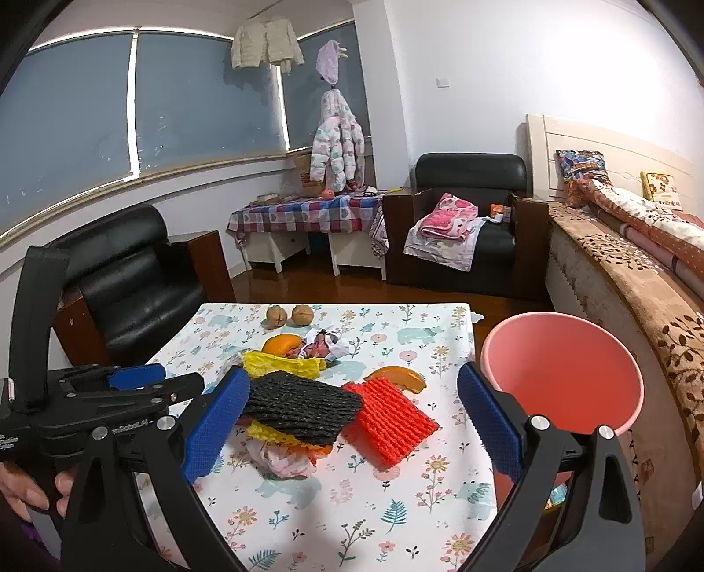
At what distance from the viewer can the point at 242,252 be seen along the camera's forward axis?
2.18 m

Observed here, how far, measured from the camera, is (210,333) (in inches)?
17.31

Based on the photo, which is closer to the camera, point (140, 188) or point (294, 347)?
point (294, 347)

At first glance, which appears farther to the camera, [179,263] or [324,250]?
[324,250]

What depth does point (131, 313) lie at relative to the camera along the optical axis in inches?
35.49

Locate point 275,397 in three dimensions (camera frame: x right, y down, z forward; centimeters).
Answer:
(-6.3, 8.7, 20.0)

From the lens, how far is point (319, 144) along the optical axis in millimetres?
1649

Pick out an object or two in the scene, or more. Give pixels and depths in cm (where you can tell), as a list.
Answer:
- pink basin [561, 373]: 30.9 cm
- orange wedge [398, 376]: 28.9 cm
- red foam net [389, 420]

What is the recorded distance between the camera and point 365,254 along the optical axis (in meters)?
1.71

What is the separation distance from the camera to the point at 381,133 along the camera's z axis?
6.000 ft

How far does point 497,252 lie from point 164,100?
234.2 cm

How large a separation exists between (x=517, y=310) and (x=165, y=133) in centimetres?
243.3

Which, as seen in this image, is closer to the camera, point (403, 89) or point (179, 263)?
point (179, 263)

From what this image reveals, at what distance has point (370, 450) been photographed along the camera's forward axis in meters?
0.22

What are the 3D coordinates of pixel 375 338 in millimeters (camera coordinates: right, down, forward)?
(32, 70, 389)

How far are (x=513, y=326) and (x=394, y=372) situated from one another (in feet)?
0.58

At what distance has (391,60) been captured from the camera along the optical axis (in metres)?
1.50

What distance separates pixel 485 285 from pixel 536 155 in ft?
3.36
